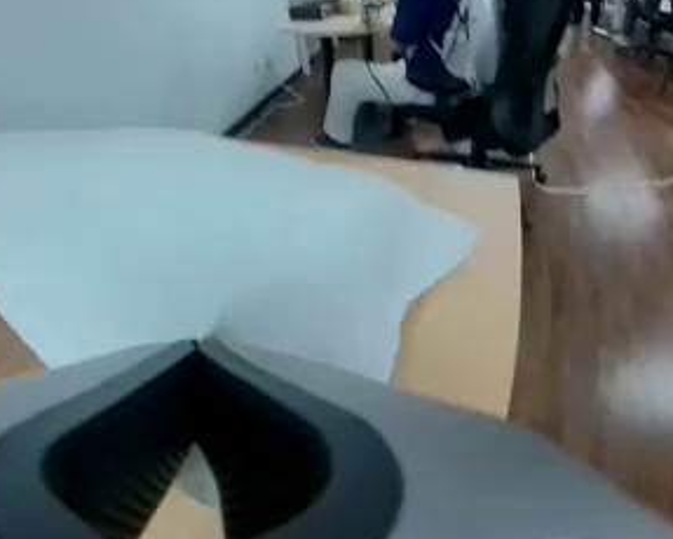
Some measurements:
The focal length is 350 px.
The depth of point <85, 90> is 108.8 centimetres.
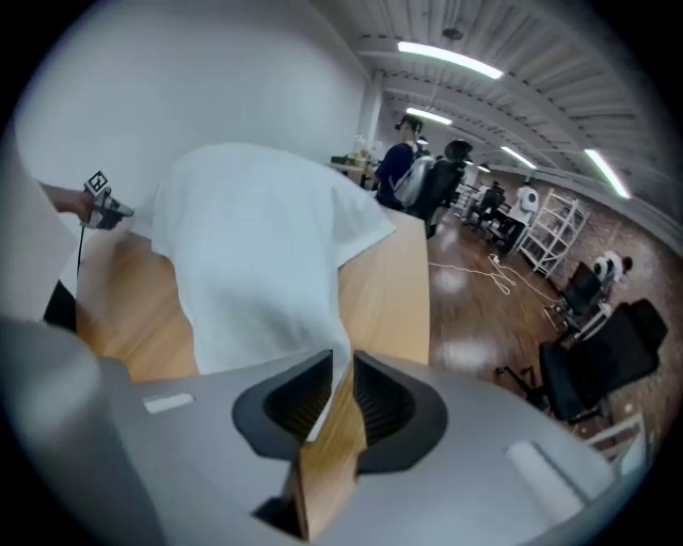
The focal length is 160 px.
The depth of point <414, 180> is 106.9 centimetres.
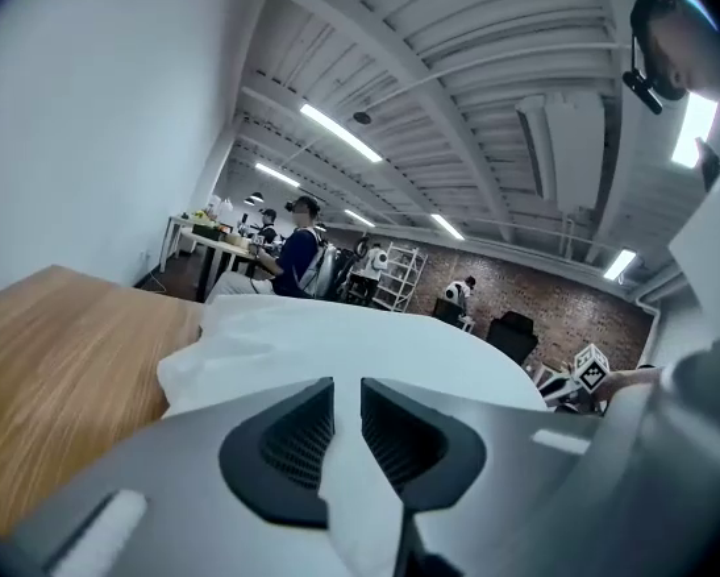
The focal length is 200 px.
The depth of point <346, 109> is 221.5 centimetres.
